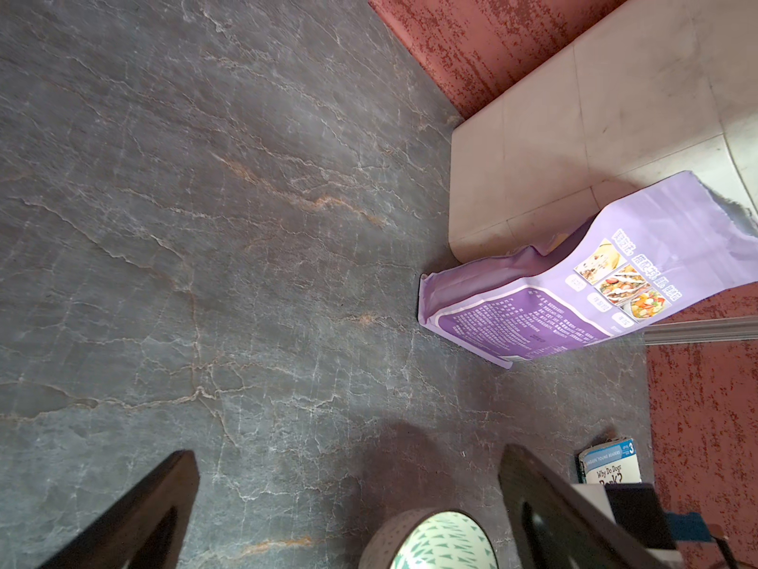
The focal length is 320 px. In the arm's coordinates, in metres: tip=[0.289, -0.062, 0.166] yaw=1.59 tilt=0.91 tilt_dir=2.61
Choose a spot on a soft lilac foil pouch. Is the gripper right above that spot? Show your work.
Soft lilac foil pouch: pixel (670, 245)
Going straight down, the gripper lands at: (220, 414)
Offset right in the picture ~ 0.260 m
Offset up in the picture ~ 0.110 m
Picture right, in the arm's axes = (cos(yaw), sin(yaw)) = (cos(1.59), sin(1.59)) = (-0.019, 1.000)
Picture up, in the arm's axes = (-sin(yaw), cos(yaw)) = (-1.000, -0.019)
Move = offset right * picture right + offset up * picture up = 0.260 * (-0.019, 1.000) + 0.110 * (-1.000, -0.019) = (-0.115, 0.258) m
Target = tip + move = (0.289, -0.062) + (-0.115, 0.258) = (0.174, 0.196) m
Length of the move = sqrt((-0.115)**2 + 0.258**2) = 0.282 m
Lined up (within 0.02 m)? 0.282 >= 0.02, so no
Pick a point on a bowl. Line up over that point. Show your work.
Bowl: pixel (429, 538)
Going straight down, the gripper lands at: (220, 414)
Offset right in the picture ~ 0.143 m
Offset up in the picture ~ -0.084 m
Picture right, in the arm's axes = (cos(yaw), sin(yaw)) = (cos(1.59), sin(1.59)) = (-0.019, 1.000)
Picture up, in the arm's axes = (-sin(yaw), cos(yaw)) = (-1.000, -0.019)
Move = offset right * picture right + offset up * picture up = 0.143 * (-0.019, 1.000) + (-0.084) * (-1.000, -0.019) = (0.081, 0.145) m
Target = tip + move = (0.289, -0.062) + (0.081, 0.145) = (0.370, 0.083) m
Length of the move = sqrt(0.081**2 + 0.145**2) = 0.166 m
Already lined up (within 0.02 m)? 0.166 >= 0.02, so no
